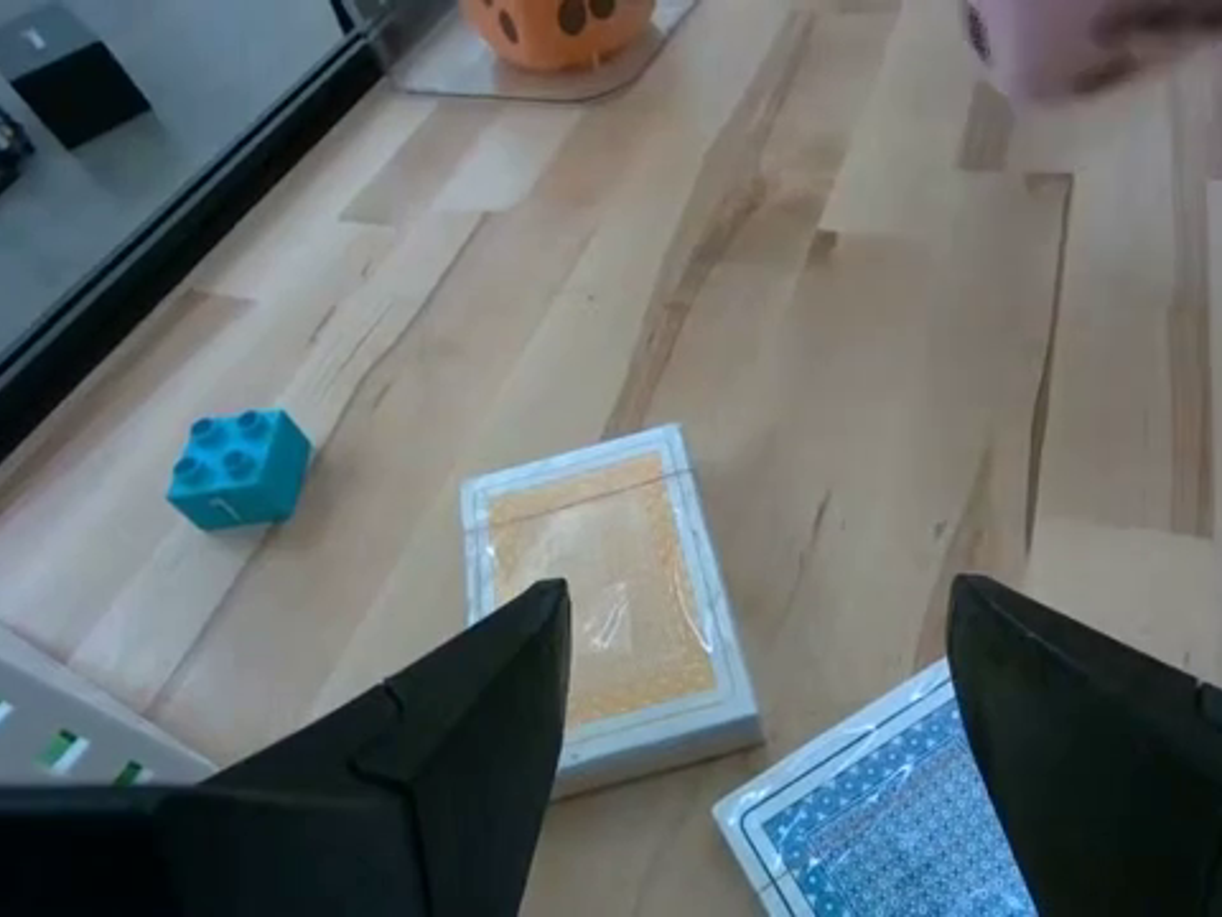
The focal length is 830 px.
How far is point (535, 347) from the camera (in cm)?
29.7
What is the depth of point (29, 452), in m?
0.311
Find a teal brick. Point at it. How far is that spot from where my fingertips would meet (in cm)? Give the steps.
Where the fingertips would meet: at (766, 610), depth ~ 11.0 cm
Teal brick: at (243, 462), depth ~ 25.5 cm
Forward = object depth - fingertip depth = 25.5 - 11.0 = 14.5 cm
Right of the fingertips ~ -14.9 cm
Down from the fingertips ~ -2.0 cm
Total distance = sqrt(forward**2 + right**2 + down**2) = sqrt(14.5**2 + (-14.9)**2 + (-2.0)**2) = 20.9 cm
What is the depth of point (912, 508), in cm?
22.9
